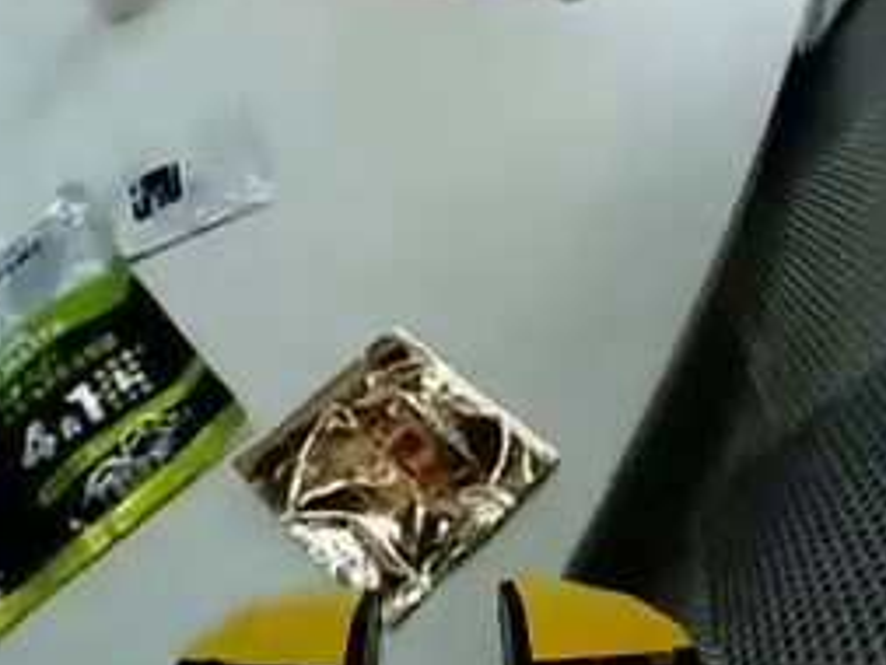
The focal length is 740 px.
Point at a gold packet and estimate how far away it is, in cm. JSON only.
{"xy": [393, 463], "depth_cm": 18.5}
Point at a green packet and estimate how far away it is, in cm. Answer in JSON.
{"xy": [50, 404], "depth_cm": 21.6}
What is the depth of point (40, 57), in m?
0.387
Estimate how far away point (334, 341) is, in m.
0.215
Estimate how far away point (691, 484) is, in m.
0.180
